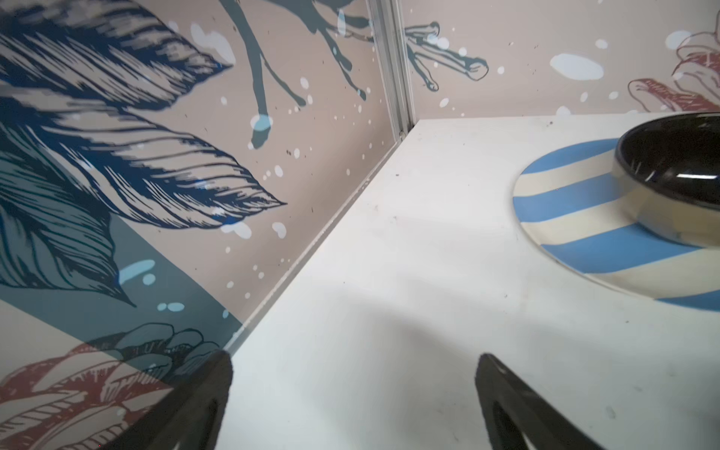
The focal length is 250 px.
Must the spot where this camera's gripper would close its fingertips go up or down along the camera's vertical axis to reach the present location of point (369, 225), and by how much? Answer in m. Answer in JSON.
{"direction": "up", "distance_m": 0.044}

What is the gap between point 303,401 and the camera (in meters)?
0.207

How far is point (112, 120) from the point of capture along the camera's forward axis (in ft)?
0.687

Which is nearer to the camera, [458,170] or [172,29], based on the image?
[172,29]

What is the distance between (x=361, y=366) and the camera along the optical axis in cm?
21.1

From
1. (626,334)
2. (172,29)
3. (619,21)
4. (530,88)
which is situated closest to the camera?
(626,334)

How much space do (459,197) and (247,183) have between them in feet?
0.858

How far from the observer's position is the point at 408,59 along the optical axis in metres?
0.472

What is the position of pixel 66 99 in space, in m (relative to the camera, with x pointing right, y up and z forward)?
(-0.216, 0.084, 0.188)

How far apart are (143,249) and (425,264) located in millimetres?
275

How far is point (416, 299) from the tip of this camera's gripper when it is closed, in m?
0.154

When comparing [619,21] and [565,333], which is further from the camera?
[619,21]

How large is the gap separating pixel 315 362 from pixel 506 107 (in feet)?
1.527

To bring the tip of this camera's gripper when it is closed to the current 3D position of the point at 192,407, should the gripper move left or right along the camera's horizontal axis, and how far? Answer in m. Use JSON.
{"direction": "left", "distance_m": 0.048}

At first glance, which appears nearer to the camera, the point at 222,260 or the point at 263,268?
the point at 222,260

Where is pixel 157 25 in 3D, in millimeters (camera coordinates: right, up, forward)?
(-173, 160, 221)

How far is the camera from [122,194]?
0.223 meters

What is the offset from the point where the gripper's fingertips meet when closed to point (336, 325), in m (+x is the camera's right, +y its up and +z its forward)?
(-0.018, -0.045, 0.149)

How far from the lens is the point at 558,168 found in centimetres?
28.6

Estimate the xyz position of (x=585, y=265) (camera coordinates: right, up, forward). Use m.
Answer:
(0.185, -0.034, 0.203)

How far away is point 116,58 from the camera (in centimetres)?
20.5

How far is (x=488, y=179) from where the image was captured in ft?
1.049

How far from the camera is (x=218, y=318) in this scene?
0.312 m

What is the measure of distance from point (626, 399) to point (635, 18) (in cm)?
40.4

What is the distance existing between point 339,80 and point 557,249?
1.160 feet

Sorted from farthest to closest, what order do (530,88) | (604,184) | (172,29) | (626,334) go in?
(530,88)
(604,184)
(172,29)
(626,334)

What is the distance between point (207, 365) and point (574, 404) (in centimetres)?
20.9
